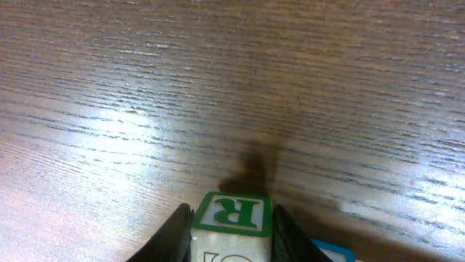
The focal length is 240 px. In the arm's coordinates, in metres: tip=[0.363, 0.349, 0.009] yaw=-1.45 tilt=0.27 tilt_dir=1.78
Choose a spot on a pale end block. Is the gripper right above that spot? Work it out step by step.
Pale end block: at (231, 230)
Going straight down, the gripper lands at: (229, 216)
Offset right in the image ≈ 0.005 m
Offset up in the image ≈ 0.008 m, ignoring height (the point only appears below the landing spot because of the viewpoint)
Image right, in the arm's axes = (cos(yaw), sin(yaw)) = (cos(-1.45), sin(-1.45)) = (0.121, -0.993)
Image up, in the arm's axes = (-sin(yaw), cos(yaw)) = (0.993, 0.121)
Move = offset right × image right + offset up × image up = 0.005 × (0.121, -0.993) + 0.008 × (0.993, 0.121) = (0.009, -0.004) m
Target = tip + move = (0.363, 0.349) + (0.009, -0.004) = (0.372, 0.345) m
Distance to move = √(0.009² + (-0.004)²) = 0.010 m
Lined up (within 0.02 m)? 0.010 < 0.02, so yes
